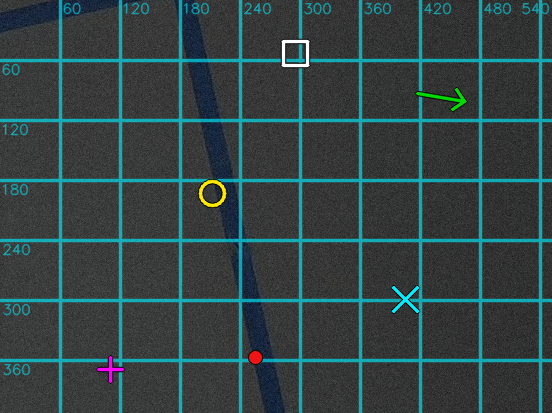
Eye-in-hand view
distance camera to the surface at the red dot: 14.9 inches
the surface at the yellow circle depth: 14.7 inches
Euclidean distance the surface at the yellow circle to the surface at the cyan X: 4.4 inches
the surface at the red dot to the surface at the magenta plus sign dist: 2.9 inches
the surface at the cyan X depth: 15.1 inches
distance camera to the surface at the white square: 14.7 inches
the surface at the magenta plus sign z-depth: 14.7 inches
